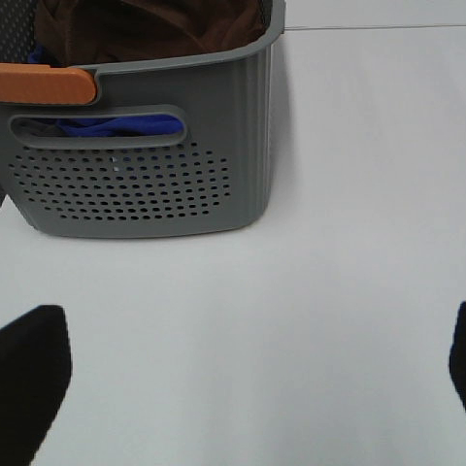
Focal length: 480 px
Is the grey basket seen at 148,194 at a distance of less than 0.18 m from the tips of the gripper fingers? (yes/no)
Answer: no
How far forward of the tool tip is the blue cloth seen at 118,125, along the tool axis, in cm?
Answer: 24.8 cm from the fingertips.
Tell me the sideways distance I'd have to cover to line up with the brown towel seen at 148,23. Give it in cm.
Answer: 10.8 cm to the left, roughly.
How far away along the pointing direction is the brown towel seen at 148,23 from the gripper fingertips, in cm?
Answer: Around 42.3 cm to go.
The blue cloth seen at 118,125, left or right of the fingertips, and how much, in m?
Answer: 0.099 m to the left to line up with the blue cloth seen at 118,125.
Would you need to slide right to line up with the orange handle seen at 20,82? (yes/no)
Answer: no
